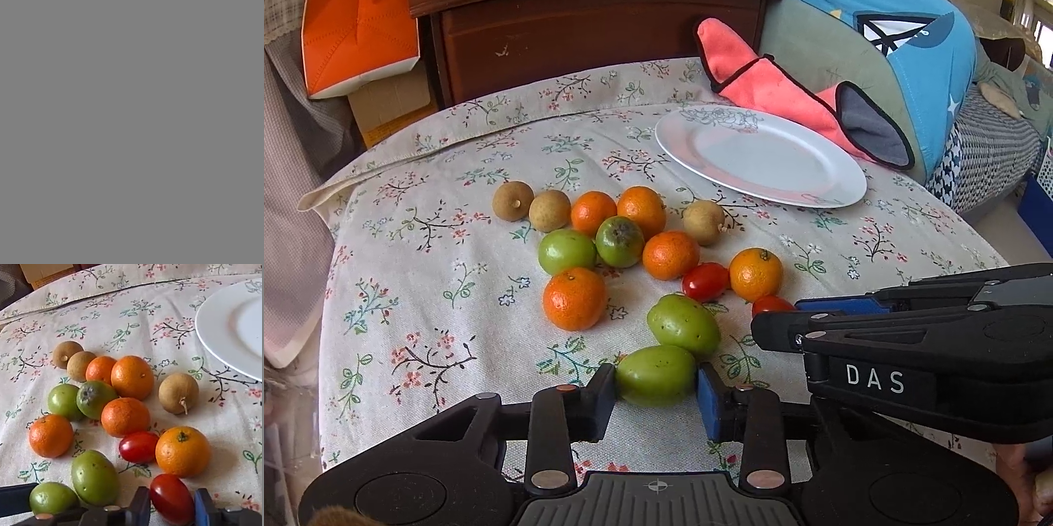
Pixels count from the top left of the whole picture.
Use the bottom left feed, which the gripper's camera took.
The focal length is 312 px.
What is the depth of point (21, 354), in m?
0.336
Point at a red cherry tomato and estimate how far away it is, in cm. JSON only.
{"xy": [171, 504], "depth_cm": 14.4}
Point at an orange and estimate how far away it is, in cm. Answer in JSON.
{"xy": [183, 451], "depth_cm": 17.2}
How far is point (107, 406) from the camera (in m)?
0.204
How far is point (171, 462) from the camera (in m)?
0.173
